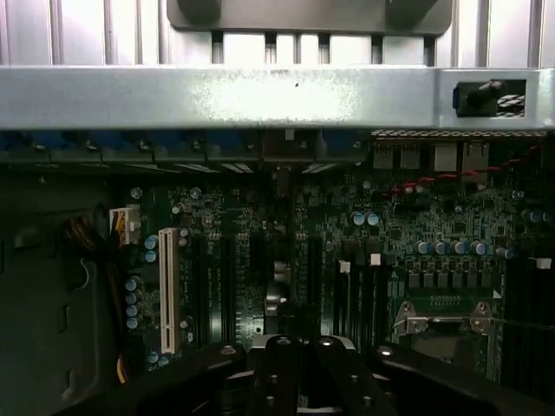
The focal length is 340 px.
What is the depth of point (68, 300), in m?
0.19
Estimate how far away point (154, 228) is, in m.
0.24
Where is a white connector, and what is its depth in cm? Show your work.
Location: (168, 249)
Endpoints: (168, 228), (170, 353)
Size in the image = √((170 - 168)² + (353 - 228)²) = 125 px
Actual size ≈ 8.7 cm
Depth = focal length · actual size / size in the image = 340 · 8.7 / 125 = 23.7 cm
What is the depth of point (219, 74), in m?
0.09
